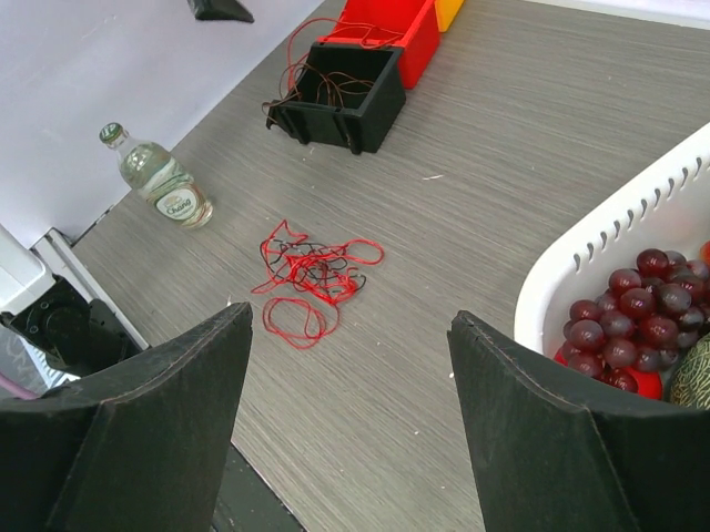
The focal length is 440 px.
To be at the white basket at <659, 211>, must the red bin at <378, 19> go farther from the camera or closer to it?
closer
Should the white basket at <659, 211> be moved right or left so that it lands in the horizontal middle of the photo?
left
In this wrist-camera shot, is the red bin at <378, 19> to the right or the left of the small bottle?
right
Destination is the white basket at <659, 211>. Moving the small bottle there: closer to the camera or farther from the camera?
closer
